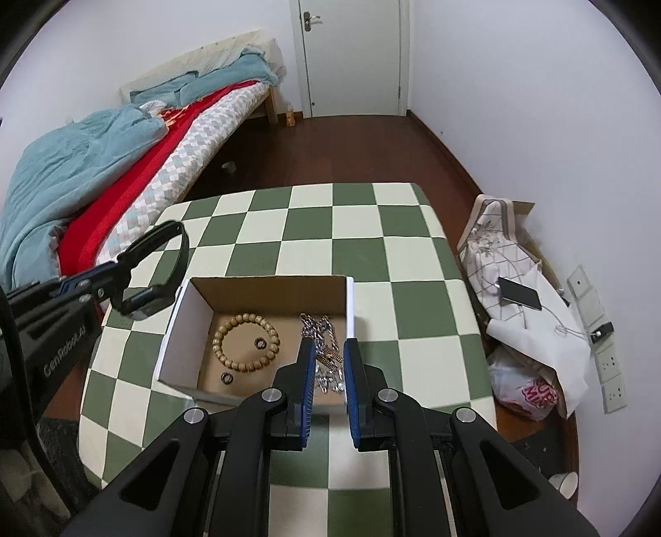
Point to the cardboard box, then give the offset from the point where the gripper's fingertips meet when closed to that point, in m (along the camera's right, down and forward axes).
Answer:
[265,285], offset (-0.067, -0.031, 0.129)

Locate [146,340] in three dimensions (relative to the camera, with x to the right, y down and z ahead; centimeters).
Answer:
(-26.0, 8.6, 28.8)

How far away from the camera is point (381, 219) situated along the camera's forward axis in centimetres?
39.5

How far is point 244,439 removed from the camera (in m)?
0.056

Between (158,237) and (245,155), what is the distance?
1.740m

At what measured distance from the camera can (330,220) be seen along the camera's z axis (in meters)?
0.401

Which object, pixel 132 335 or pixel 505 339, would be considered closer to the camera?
pixel 132 335

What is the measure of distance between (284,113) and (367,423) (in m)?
2.465

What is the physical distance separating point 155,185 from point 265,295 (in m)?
0.558

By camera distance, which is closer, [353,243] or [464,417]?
[464,417]

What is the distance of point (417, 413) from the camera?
67 mm

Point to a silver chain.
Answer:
(320, 326)

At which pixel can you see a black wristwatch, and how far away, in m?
(159, 264), 0.374 m

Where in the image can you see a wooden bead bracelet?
(246, 337)

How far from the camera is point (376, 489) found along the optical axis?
0.592 feet

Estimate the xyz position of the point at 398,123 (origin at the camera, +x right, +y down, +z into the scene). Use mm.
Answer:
(592, -1343, 1823)

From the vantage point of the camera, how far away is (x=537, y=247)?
2.156 ft

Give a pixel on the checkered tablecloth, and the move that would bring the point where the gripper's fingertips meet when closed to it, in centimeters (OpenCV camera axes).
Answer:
(372, 231), offset (6.5, -11.1, 25.0)

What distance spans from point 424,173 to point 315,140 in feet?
2.741

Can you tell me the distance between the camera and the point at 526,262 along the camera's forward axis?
0.636 meters

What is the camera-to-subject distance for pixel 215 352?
0.271m

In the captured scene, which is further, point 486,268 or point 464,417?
point 486,268
